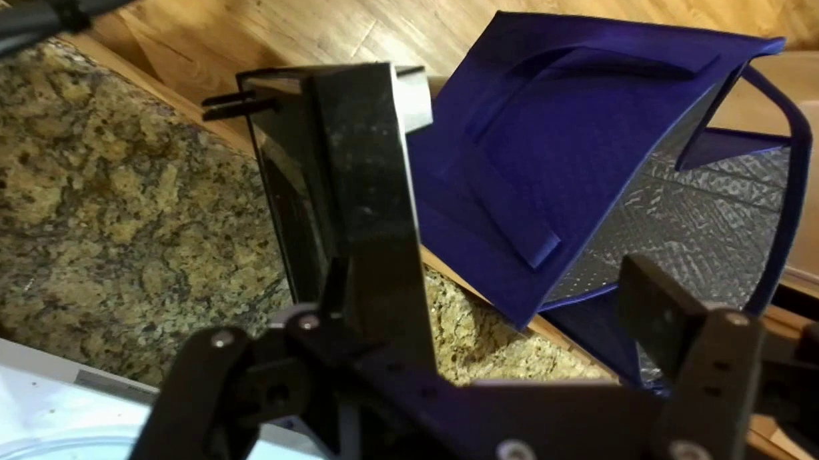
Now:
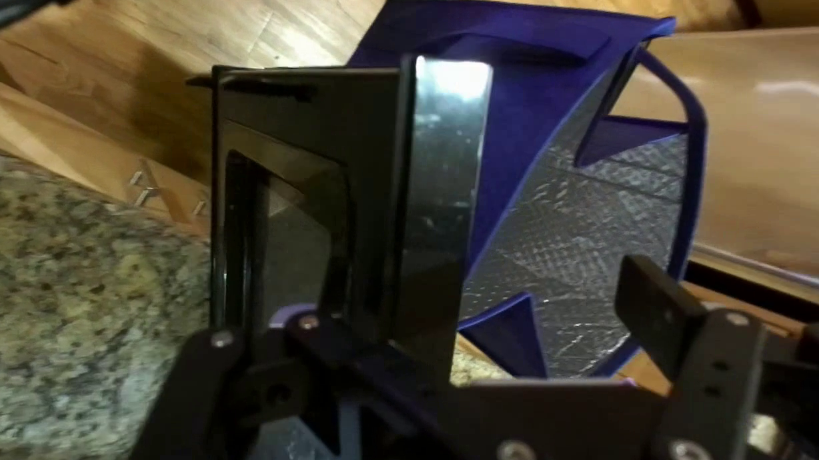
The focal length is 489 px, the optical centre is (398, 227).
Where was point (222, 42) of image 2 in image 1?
[328, 46]
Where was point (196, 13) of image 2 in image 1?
[309, 20]
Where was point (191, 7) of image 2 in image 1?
[305, 14]
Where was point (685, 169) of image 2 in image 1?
[787, 181]
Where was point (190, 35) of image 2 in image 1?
[302, 39]
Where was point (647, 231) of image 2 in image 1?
[744, 238]
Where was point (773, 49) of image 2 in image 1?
out of view
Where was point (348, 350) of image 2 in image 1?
on the gripper
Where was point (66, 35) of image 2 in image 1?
[201, 37]
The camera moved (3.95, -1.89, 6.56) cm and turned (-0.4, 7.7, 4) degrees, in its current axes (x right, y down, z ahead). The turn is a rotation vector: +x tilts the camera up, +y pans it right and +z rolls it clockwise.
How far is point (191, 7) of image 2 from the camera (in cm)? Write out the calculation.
Same point in image 1: (305, 14)
Lens distortion: small
Corrected for the turn = (305, 14) rotated by (0.4, -7.7, -4) degrees = (219, 11)
Parallax in x = 219 − 191 = 28 px
Pixels from centre = 219 − 398 = -179 px
Depth = (focal length × move right − pixels from centre × move ahead) ÷ parallax = (489 × 3.95 − (-179) × 6.56) ÷ 28 = (1931.55 − (-1174.24)) ÷ 28 = 3105.79 ÷ 28 = 110.9 cm
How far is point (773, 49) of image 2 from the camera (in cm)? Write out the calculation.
Same point in image 1: out of view, so can't triangulate
Depth ≈ 138.9 cm
